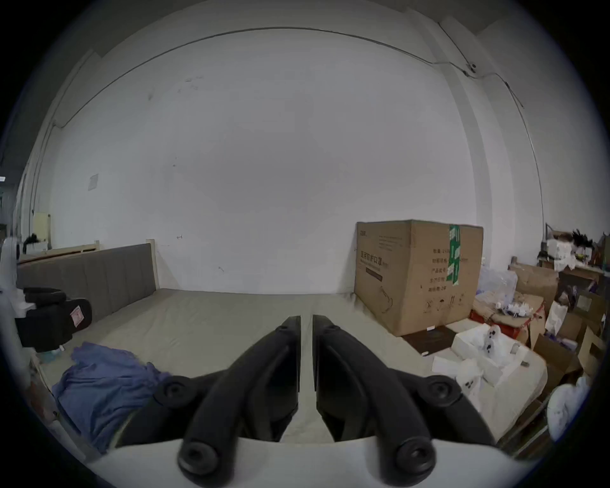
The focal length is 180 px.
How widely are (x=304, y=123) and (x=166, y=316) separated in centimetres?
145.7

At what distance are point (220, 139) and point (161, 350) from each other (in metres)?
1.296

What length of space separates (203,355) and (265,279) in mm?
695

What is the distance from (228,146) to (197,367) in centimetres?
127.0

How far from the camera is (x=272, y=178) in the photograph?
43.69 inches

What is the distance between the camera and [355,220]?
3.835 feet

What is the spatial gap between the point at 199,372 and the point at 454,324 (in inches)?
43.05

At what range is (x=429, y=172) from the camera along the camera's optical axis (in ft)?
3.738

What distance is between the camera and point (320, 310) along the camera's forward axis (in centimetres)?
93.9

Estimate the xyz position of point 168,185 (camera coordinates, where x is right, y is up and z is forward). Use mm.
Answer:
(-1018, 439, 1051)

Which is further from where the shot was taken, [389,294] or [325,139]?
[325,139]

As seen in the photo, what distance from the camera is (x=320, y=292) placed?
3.938 feet

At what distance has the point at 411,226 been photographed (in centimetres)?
59.9

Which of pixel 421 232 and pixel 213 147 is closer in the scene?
pixel 421 232

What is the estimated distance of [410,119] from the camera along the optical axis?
108.7 centimetres

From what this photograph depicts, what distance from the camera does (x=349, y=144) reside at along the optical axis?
3.634 feet

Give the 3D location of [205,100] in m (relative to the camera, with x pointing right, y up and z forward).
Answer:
(-0.807, 1.170, 1.002)

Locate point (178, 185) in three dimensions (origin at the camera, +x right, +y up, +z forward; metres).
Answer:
(-0.917, 0.427, 1.060)

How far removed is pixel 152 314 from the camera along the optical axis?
0.693m

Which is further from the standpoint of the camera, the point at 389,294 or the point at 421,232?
the point at 389,294

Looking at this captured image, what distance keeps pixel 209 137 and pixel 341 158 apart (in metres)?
0.966

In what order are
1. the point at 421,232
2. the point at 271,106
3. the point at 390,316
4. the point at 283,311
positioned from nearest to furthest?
the point at 421,232
the point at 390,316
the point at 283,311
the point at 271,106

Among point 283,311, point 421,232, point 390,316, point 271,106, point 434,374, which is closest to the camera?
point 434,374
